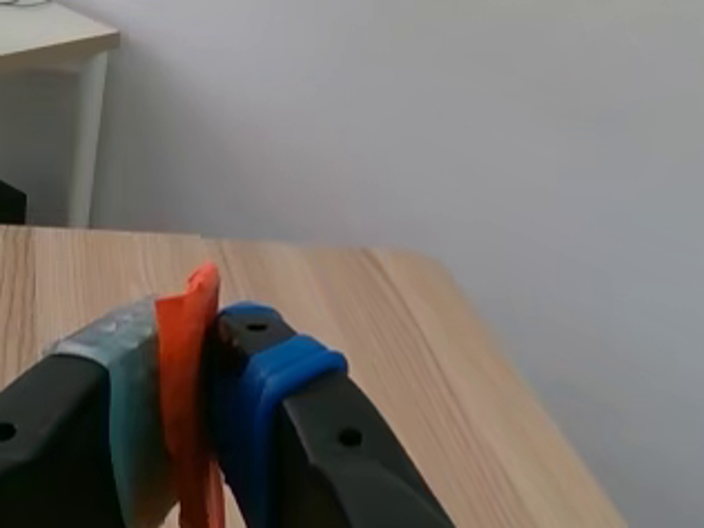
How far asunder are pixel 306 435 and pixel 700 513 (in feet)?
3.53

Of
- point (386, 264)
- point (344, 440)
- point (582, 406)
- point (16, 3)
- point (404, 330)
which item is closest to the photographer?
point (344, 440)

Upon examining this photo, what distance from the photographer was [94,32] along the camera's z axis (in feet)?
3.98

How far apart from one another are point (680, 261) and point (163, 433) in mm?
935

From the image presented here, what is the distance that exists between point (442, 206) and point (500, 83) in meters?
0.16

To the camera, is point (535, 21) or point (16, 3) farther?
point (16, 3)

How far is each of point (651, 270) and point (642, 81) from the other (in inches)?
8.08

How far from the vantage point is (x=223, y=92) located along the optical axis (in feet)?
3.90

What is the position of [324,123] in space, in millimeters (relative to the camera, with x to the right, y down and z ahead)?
(-37, -178, 1129)

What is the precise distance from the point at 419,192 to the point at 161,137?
411 mm

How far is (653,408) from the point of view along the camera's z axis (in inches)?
40.70

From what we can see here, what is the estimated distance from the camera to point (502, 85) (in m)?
1.00

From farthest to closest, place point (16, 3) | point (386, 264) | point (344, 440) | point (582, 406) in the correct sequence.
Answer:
point (16, 3)
point (582, 406)
point (386, 264)
point (344, 440)

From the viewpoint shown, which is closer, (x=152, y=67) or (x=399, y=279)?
(x=399, y=279)

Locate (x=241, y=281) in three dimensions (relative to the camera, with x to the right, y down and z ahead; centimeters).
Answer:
(-9.9, 1.6, 77.5)

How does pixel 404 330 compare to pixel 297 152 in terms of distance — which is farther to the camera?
pixel 297 152

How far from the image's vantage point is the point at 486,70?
1.01 metres

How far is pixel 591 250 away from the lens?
1.01 m

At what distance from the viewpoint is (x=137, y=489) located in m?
0.11

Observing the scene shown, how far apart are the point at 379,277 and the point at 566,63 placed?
0.33 meters

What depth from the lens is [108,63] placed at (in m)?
1.27

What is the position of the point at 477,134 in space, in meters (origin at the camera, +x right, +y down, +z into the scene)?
(0.144, -0.149, 1.036)

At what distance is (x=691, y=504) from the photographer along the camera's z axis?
3.424 ft
